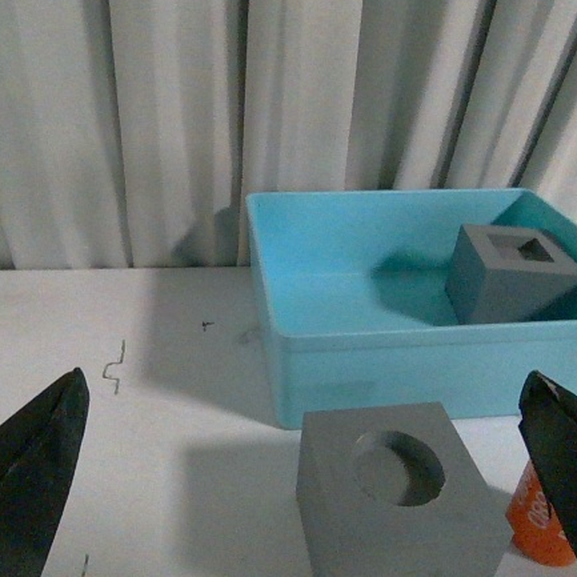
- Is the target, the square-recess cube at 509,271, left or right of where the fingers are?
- Right.
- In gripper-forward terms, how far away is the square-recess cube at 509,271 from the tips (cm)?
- 32.5cm.
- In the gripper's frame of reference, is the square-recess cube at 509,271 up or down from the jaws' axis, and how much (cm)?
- 16.9cm down.
